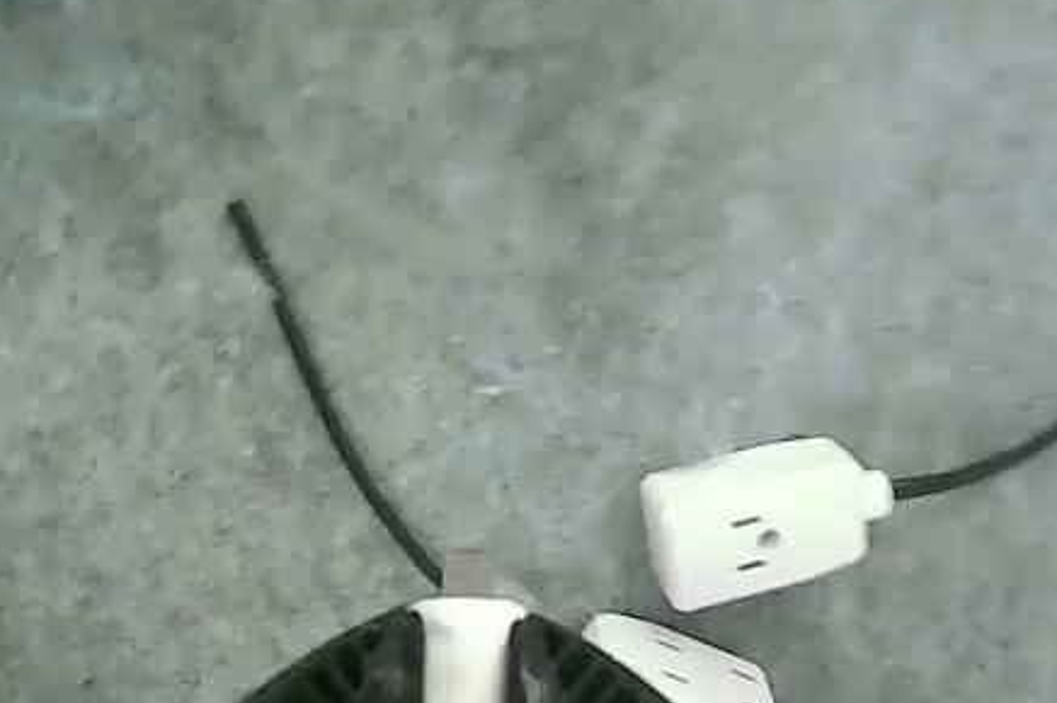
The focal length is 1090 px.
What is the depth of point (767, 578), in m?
0.26
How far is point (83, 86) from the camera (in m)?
0.21
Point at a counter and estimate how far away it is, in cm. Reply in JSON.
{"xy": [961, 180], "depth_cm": 26.0}
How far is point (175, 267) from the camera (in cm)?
22.8
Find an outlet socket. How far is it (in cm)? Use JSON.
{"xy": [764, 527], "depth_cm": 25.9}
